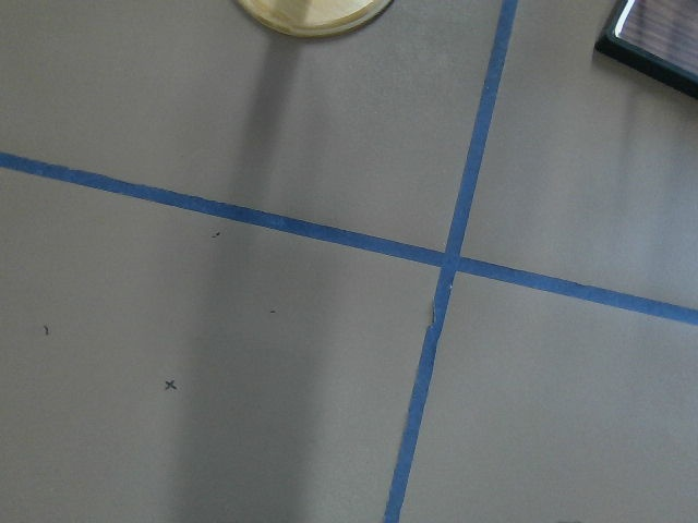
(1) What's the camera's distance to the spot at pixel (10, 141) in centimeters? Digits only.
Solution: 34.9
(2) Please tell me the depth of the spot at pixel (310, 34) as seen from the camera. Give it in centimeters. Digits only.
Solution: 34.1
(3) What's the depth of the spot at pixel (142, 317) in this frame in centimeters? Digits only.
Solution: 34.4
